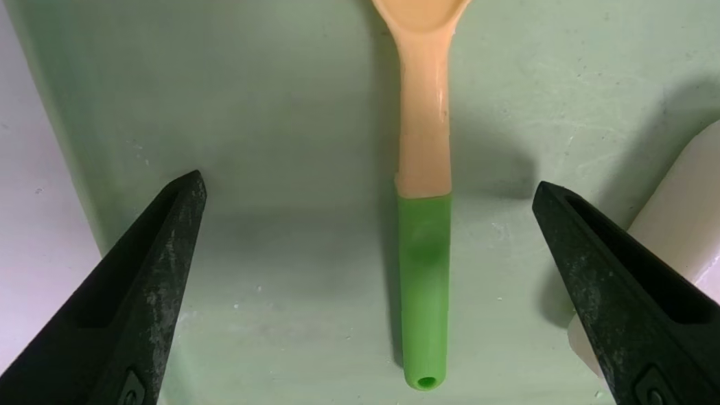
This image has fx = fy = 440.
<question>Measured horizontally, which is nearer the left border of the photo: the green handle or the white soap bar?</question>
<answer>the green handle</answer>
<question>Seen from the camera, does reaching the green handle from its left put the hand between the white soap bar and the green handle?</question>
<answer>no</answer>
